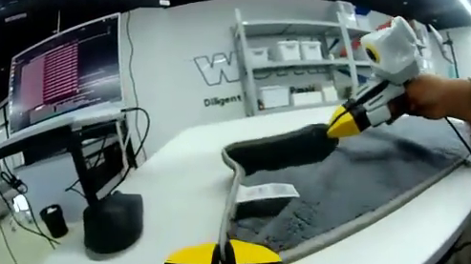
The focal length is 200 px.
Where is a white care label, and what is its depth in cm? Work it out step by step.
Pixel: (271, 190)
Opposite edges: (236, 194), (296, 190)
Size in the image = √((296 − 236)² + (194 − 190)²) = 60 px
Actual size ≈ 5.2 cm
Distance = focal length × actual size ÷ size in the image = 200 × 5.2 ÷ 60 = 17.3 cm
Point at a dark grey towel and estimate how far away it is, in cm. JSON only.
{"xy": [380, 164], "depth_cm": 19.8}
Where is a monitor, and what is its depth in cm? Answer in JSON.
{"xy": [68, 72], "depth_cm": 32.9}
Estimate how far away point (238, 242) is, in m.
0.104
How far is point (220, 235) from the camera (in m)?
0.126
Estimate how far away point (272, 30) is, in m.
2.386
